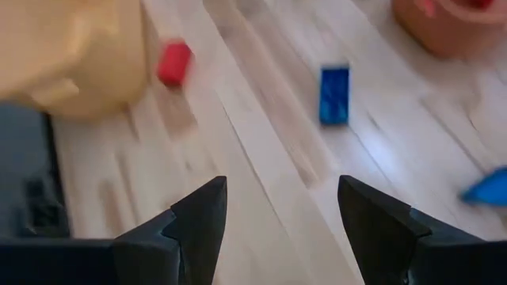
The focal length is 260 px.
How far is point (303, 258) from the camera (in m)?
0.27
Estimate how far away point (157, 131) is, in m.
0.37
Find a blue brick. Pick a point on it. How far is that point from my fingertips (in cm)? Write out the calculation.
Where the fingertips would meet: at (281, 187), depth ≈ 10.9 cm
Blue brick: at (333, 106), depth ≈ 28.7 cm
Ahead = object depth - fingertip depth = 28.7 - 10.9 = 17.8 cm
Right of the fingertips ≈ 7.6 cm
Down from the fingertips ≈ -6.1 cm
Total distance = sqrt(ahead^2 + right^2 + down^2) = sqrt(17.8^2 + 7.6^2 + (-6.1)^2) = 20.3 cm
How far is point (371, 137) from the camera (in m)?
0.29
